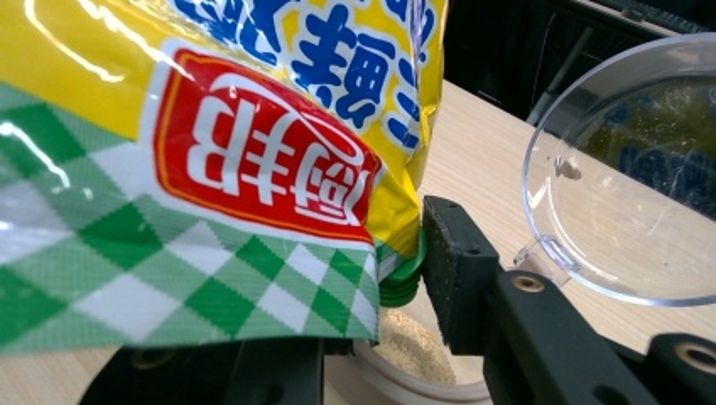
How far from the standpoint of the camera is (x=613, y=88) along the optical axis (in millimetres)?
128

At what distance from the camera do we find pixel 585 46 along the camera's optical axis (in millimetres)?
1398

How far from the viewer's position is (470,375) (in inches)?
8.27

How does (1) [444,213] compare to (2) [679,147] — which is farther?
(2) [679,147]

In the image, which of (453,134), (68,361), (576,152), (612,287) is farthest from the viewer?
(453,134)

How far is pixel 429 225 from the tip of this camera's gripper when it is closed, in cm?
2.2

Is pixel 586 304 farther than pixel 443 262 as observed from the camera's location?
Yes

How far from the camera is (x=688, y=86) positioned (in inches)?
4.54

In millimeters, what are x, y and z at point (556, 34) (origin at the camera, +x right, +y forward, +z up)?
(863, 1580, 727)

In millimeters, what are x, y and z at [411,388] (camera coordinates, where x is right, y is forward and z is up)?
(14, 98, -50)

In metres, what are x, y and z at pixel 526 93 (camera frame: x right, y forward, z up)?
(0.830, 1.798, 0.534)

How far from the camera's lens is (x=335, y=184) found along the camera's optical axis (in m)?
0.07

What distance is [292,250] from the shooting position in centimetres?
7.1

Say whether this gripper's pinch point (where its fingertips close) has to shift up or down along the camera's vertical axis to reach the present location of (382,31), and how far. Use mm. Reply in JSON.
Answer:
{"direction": "up", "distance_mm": 42}

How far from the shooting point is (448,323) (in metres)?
0.08

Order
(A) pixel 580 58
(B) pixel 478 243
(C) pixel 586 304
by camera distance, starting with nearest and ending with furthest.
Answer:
(B) pixel 478 243 < (C) pixel 586 304 < (A) pixel 580 58

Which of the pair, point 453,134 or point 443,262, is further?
point 453,134

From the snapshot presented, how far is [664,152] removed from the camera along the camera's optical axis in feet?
0.40

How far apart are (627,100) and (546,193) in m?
0.04

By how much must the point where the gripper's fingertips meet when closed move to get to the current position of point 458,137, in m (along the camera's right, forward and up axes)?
(0.112, 0.325, 0.083)

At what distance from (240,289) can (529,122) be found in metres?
1.79

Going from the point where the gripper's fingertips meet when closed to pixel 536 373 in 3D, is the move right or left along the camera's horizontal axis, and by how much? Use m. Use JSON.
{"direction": "right", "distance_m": 0.017}

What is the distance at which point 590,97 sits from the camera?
13.2 centimetres

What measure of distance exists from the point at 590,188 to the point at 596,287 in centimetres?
3.9

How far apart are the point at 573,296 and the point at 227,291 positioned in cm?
30.4

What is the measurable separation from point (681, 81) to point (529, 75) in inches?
74.07

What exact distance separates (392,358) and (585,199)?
0.327ft
